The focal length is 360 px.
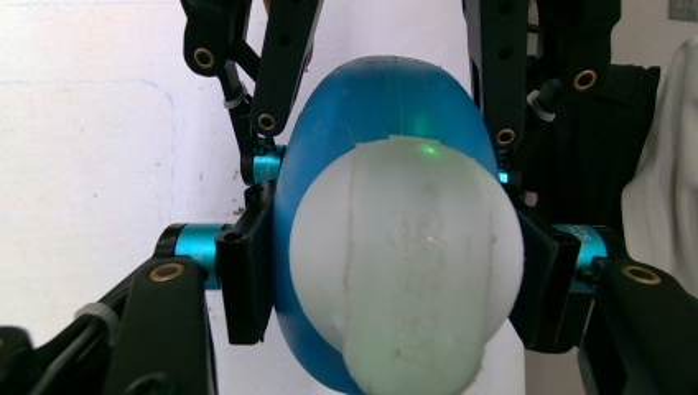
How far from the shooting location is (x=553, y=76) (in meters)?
0.104

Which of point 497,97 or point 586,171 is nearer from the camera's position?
point 497,97

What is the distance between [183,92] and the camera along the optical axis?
12.45 inches

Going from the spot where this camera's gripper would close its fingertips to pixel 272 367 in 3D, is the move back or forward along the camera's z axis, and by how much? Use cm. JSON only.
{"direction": "forward", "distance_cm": 18.8}

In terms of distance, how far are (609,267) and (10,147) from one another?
42.7 cm

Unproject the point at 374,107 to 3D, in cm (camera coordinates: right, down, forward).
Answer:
(0.5, -1.8, 7.3)

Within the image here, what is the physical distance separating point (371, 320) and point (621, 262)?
0.177 ft

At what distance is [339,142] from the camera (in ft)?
0.234

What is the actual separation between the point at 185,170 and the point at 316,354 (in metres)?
0.274

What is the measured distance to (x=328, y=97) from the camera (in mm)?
77

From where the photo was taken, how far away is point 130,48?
0.318 metres

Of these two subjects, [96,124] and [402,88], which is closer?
[402,88]

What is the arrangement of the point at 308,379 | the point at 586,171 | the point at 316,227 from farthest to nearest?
1. the point at 586,171
2. the point at 308,379
3. the point at 316,227

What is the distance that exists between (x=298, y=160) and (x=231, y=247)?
0.023m

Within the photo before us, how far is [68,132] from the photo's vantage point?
312 mm

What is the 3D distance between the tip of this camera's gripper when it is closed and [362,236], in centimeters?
5.9

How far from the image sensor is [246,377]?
0.300m

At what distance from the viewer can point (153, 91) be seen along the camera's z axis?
1.036 feet

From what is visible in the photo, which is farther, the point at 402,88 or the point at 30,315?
the point at 30,315

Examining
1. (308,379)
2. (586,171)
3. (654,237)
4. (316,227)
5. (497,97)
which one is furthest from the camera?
(586,171)

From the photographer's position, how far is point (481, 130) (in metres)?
0.078

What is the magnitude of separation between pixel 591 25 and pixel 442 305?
87mm

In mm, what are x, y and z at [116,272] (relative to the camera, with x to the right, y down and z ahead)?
(-200, 64, 305)

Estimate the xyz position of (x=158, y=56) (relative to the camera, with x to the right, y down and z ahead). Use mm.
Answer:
(-171, -126, 318)

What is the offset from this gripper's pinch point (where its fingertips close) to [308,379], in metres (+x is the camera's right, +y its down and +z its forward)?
(-0.044, 0.146, 0.187)

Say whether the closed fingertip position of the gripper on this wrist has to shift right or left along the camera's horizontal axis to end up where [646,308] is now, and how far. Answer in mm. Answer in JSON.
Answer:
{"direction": "right", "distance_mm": 40}

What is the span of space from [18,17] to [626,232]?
0.638 m
